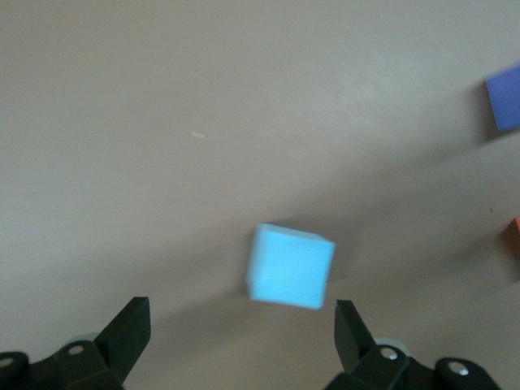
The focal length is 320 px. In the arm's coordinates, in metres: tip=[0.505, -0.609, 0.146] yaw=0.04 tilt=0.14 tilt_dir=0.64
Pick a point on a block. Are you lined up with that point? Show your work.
Block: pixel (292, 265)
Where the gripper would land: (235, 259)
Error right in the image ≈ 0.047 m
Error up in the image ≈ 0.003 m
Image right, in the arm's axes = (cos(yaw), sin(yaw)) = (cos(0.04), sin(0.04)) = (0.999, 0.040)
Image up, in the arm's axes = (-sin(yaw), cos(yaw)) = (-0.040, 0.999)
Move = error right · image right + error up · image up = 0.047 · (0.999, 0.040) + 0.003 · (-0.040, 0.999) = (0.047, 0.005) m
New position = tip + move = (0.505, -0.609) + (0.047, 0.005) = (0.552, -0.604) m
Length of the move = √(0.047² + 0.005²) = 0.047 m
Lined up (within 0.02 m)? 0.047 ≥ 0.02, so no
